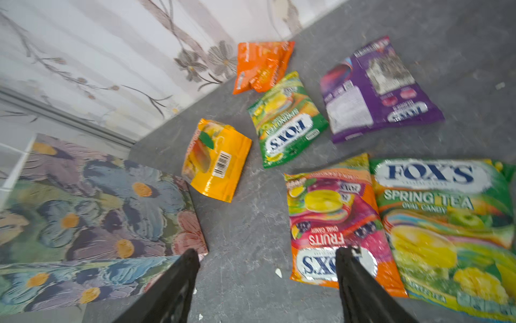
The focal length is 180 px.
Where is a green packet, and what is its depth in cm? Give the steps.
Position in the image: (289, 121)
Edge pixels: (258, 136), (312, 102)
Apparent span = sqrt((312 - 258)^2 + (136 - 102)^2) = 64 px
Physical span: about 11.8 cm
Distance = focal length * physical span / apparent span = 180 * 11.8 / 64 = 33.2 cm
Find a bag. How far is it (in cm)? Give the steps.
Position in the image: (330, 196)
Edge pixels: (292, 249), (382, 226)
Apparent span = sqrt((382 - 292)^2 + (249 - 226)^2) = 93 px
Physical span: about 11.8 cm
Distance = focal length * physical span / apparent span = 180 * 11.8 / 93 = 22.8 cm
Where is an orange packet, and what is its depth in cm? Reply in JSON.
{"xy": [264, 58], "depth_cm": 41.9}
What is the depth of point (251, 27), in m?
0.478
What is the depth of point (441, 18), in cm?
28.0
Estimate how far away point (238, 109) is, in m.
0.479
